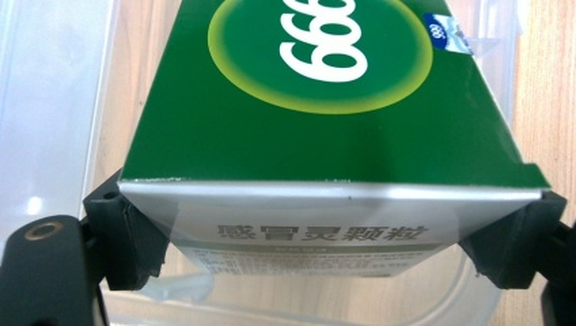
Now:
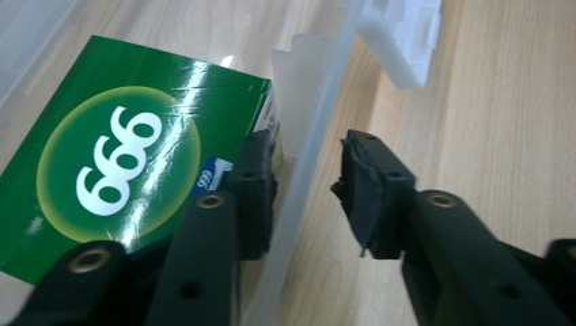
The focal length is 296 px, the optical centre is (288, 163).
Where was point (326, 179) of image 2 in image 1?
hidden
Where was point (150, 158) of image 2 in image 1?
moved
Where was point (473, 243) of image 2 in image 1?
on the gripper
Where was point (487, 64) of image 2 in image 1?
out of view
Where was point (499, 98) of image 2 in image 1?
out of view
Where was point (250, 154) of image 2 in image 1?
moved
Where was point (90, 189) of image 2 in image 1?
moved
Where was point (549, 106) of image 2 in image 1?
out of view
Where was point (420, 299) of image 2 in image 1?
on the gripper
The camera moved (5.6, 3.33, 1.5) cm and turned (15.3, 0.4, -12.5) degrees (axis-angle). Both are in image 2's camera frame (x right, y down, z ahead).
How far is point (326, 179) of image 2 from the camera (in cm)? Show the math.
In image 1: hidden, so can't triangulate
Depth ≈ 17.1 cm
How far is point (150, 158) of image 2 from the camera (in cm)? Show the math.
In image 1: it moved, so can't triangulate
Depth ≈ 9.5 cm
